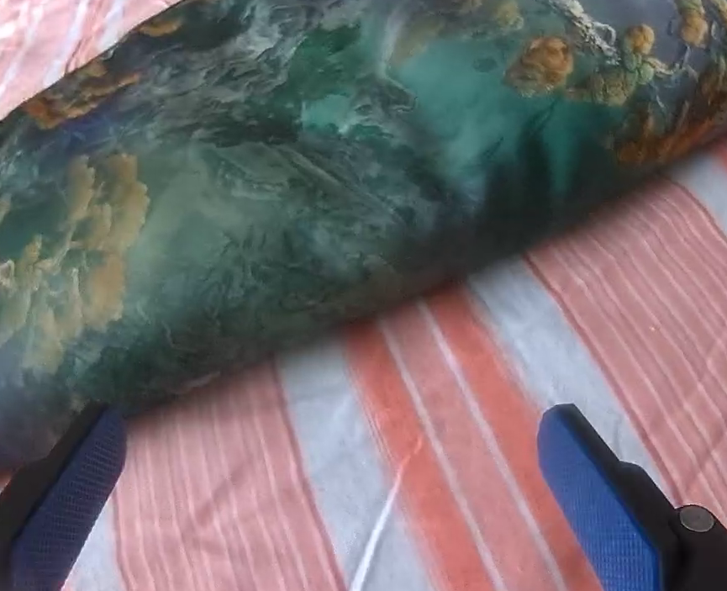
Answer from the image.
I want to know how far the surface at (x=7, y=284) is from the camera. 0.190 m
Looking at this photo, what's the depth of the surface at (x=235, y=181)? 0.190 m
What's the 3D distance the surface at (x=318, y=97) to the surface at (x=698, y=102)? 0.165 m
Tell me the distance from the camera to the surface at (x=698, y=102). 0.177 m
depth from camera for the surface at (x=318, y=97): 0.204 m
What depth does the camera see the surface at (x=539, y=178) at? 0.181 m
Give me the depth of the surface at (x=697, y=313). 0.182 m
